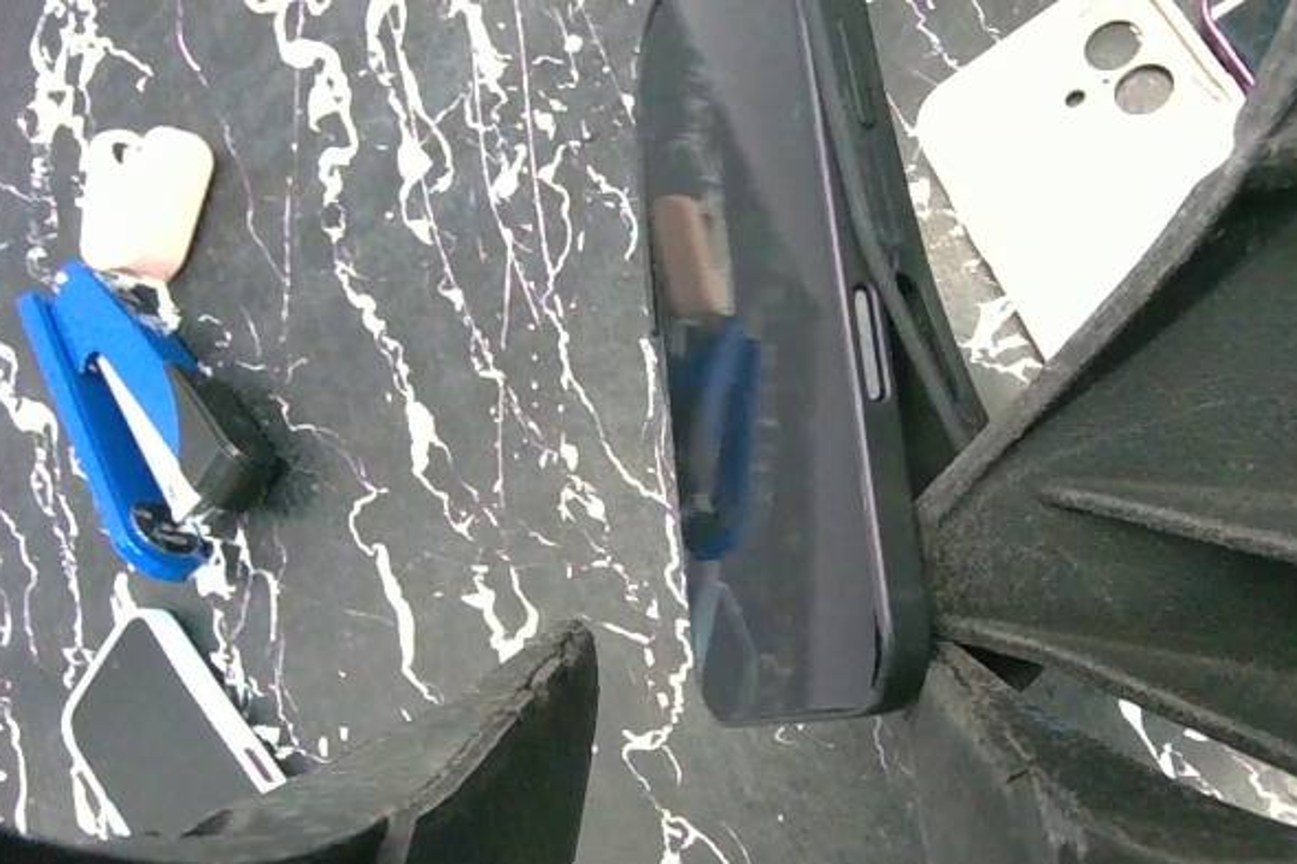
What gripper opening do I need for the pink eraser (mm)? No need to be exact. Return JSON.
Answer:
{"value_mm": 48}
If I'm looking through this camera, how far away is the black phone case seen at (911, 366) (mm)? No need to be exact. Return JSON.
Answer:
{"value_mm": 133}
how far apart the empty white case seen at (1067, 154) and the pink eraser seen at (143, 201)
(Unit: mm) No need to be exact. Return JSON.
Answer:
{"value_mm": 372}
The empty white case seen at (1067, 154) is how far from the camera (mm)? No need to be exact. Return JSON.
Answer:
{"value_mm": 274}
